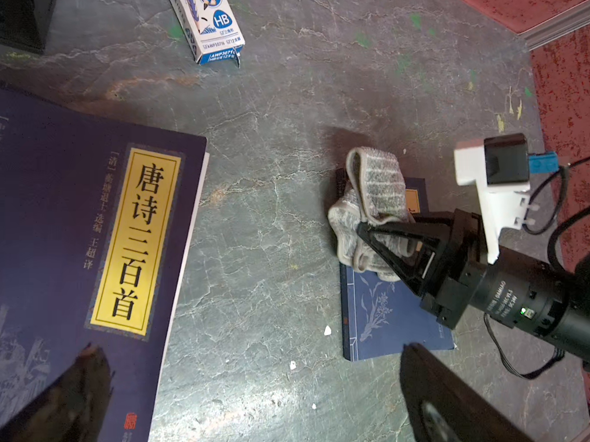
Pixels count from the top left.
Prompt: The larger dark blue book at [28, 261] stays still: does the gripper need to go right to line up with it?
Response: no

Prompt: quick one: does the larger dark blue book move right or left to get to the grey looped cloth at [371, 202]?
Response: right

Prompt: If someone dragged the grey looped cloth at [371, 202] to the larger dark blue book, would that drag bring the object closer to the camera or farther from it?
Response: closer

